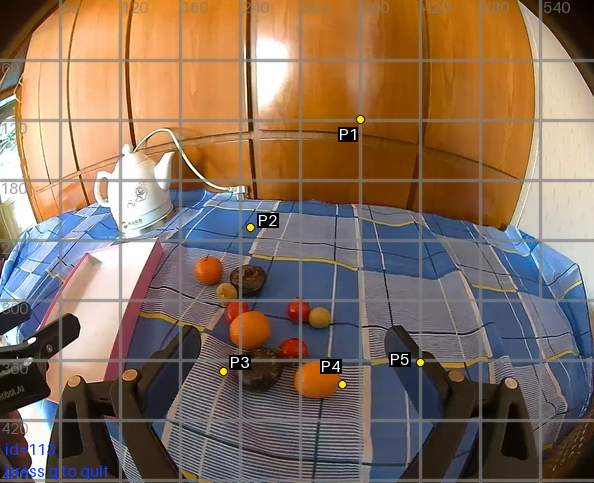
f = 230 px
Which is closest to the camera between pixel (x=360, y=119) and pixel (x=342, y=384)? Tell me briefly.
Pixel (x=342, y=384) is the nearer one.
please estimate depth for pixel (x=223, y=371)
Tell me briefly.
Depth: 19.4 centimeters.
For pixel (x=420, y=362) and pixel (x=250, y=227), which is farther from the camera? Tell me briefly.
Pixel (x=250, y=227), it's more distant.
